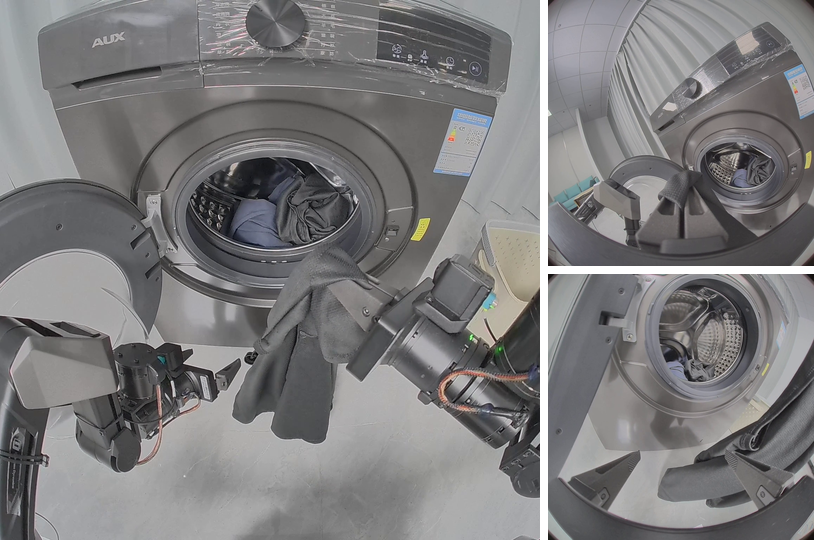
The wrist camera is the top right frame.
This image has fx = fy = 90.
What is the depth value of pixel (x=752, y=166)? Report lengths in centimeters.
37.9 centimeters
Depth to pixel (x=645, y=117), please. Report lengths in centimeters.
133.9 centimeters
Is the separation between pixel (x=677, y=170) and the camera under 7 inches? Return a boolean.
False
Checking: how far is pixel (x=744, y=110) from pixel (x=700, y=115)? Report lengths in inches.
5.0 inches
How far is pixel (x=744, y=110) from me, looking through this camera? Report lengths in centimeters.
19.5 centimeters
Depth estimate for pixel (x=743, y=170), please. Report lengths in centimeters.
41.8 centimeters
